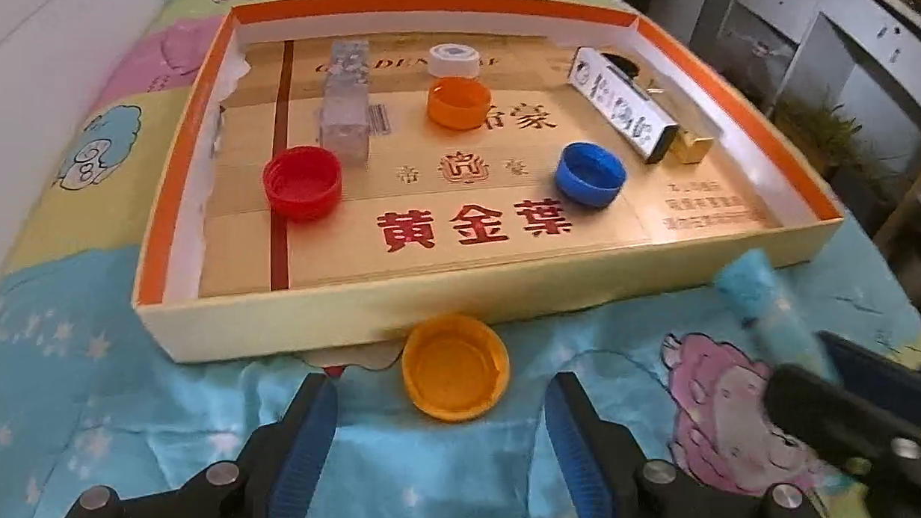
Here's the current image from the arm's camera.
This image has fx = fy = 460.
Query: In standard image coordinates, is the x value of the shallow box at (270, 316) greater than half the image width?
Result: no
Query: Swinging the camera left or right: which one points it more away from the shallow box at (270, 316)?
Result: right
